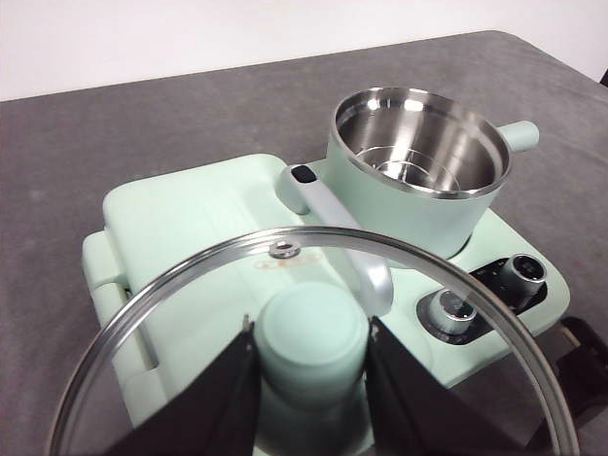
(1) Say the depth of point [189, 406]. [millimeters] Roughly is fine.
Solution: About 80 mm
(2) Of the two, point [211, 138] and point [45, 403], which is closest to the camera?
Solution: Point [45, 403]
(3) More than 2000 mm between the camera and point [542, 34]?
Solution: No
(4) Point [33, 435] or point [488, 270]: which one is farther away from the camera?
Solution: Point [488, 270]
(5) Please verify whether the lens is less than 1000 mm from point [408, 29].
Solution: Yes
